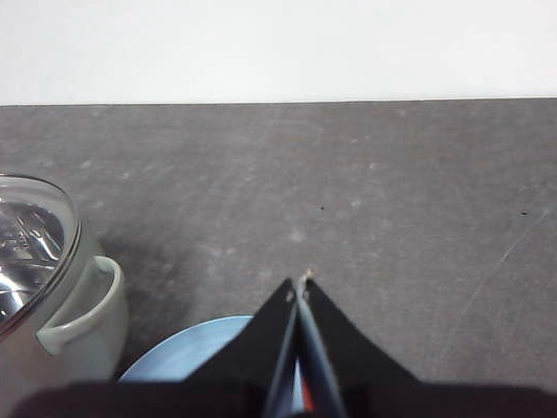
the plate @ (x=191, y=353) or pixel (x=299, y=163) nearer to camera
the plate @ (x=191, y=353)
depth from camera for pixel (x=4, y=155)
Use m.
Looks like 0.758 m.
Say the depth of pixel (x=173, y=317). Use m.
Looks like 0.462 m.
